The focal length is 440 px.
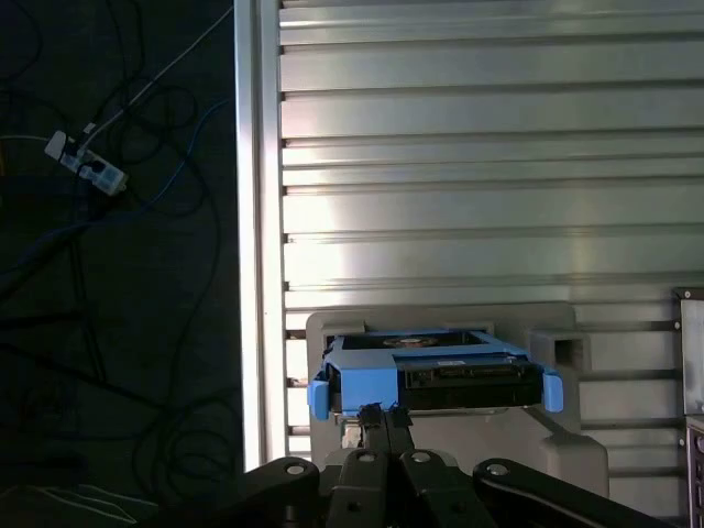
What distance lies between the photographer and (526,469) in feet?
0.353

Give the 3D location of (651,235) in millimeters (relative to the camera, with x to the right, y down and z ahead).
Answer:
(246, -27, 353)

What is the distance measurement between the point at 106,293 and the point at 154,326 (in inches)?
6.35

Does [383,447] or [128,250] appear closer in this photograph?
[383,447]

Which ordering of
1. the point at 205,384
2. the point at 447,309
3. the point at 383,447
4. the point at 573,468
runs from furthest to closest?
the point at 205,384 > the point at 447,309 > the point at 573,468 > the point at 383,447

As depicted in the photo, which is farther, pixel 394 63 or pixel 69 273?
pixel 69 273

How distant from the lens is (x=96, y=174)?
1.164 m

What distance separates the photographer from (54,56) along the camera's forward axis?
1198 millimetres

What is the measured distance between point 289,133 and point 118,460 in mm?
1190

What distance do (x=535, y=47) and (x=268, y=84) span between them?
0.223 metres

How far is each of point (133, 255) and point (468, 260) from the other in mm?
1077

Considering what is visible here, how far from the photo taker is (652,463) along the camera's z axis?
1.147 ft

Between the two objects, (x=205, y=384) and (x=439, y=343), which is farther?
(x=205, y=384)

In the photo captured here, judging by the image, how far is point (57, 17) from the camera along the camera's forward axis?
120.1 centimetres

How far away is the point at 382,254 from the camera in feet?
1.172

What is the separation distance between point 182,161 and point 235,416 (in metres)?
0.711

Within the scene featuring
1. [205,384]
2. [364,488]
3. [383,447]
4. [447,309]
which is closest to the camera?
[364,488]

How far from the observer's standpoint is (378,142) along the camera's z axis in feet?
1.177

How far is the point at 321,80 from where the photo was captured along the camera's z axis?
1.183ft

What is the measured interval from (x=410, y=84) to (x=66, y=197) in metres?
1.143

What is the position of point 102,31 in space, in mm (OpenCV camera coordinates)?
(-695, -664, 1200)

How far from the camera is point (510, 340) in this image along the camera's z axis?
34.8 centimetres

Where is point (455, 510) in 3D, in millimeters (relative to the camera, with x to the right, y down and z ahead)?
(21, 49, 88)
